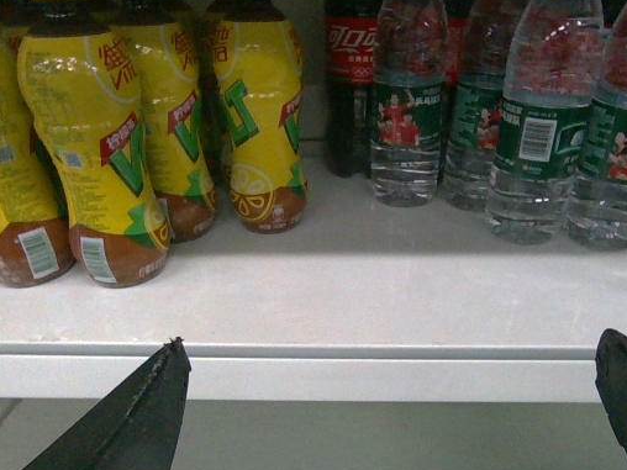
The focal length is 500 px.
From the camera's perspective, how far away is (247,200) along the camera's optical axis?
1.365 feet

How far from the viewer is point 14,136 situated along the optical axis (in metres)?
0.332

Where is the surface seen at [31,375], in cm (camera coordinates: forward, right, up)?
(31.9, -17.7, -8.9)

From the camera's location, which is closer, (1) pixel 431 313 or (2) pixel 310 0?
(1) pixel 431 313

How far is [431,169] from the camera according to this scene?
45.9 cm

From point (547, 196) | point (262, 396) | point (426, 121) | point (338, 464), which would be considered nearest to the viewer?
point (262, 396)

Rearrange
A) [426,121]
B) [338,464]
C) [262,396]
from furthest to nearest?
[338,464], [426,121], [262,396]

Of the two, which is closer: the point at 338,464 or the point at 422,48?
the point at 422,48

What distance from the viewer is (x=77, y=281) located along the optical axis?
0.377m

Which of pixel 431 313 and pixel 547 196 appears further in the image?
pixel 547 196

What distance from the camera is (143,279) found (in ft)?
1.216

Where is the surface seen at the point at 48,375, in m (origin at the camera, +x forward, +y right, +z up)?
(0.318, -0.166, -0.089)

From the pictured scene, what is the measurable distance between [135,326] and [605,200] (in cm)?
35.9

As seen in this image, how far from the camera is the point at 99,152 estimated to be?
31.7 cm

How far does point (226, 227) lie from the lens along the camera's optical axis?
450mm

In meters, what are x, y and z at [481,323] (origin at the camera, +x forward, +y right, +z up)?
(0.323, 0.112, -0.060)

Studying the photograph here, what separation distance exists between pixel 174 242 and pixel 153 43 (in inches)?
6.19

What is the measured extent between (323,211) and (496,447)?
31.7 cm

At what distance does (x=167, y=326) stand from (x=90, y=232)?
0.083m

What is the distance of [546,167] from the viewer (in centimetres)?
36.8

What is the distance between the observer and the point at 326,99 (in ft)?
1.799

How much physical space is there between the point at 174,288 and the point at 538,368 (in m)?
0.255

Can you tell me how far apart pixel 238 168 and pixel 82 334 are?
0.170 m
